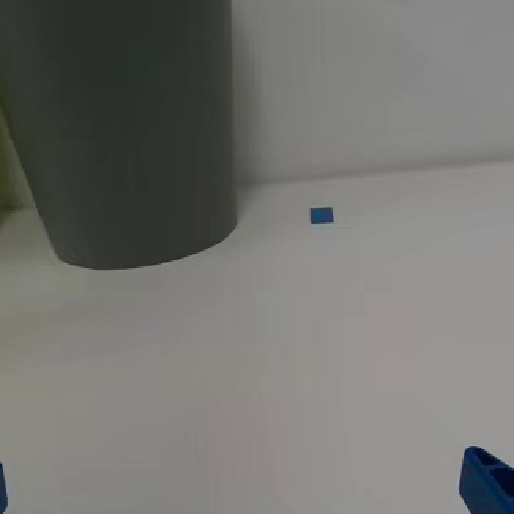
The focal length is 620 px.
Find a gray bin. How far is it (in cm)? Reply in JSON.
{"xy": [111, 65], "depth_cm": 38.9}
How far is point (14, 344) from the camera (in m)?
0.376
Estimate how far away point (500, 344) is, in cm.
31.8
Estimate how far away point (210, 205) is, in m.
0.466
